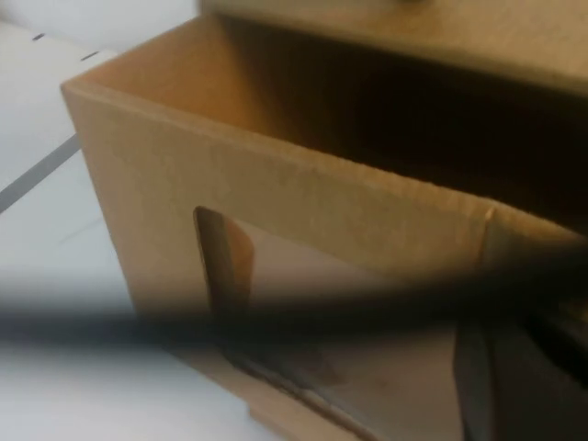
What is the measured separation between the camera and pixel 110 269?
52.0cm

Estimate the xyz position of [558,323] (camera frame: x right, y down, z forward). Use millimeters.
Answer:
(45, 16, 92)

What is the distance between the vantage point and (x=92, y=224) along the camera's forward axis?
574mm

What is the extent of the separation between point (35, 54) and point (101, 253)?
0.551 meters

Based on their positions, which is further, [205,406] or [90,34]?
[90,34]

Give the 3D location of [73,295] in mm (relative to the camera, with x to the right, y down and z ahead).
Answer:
(-189, 61, 497)

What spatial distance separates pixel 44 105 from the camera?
2.577 feet

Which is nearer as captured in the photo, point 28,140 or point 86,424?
point 86,424

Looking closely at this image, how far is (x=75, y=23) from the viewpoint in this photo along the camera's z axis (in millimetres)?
928

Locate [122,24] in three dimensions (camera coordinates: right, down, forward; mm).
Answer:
(-251, -311, 858)

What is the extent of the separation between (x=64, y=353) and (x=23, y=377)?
0.034 metres

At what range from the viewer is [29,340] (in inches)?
18.16

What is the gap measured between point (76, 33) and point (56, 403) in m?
0.721

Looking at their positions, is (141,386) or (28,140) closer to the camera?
(141,386)

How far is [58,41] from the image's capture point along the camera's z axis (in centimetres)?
96.3

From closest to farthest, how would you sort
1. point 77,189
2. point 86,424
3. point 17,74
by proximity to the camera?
1. point 86,424
2. point 77,189
3. point 17,74

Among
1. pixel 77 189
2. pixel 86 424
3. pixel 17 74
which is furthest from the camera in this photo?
pixel 17 74

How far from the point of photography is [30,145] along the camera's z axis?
703mm

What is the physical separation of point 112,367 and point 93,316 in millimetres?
61

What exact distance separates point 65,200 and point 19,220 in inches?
1.97

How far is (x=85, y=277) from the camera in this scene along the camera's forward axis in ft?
1.691

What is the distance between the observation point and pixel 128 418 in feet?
1.317

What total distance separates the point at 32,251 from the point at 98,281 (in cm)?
9.0
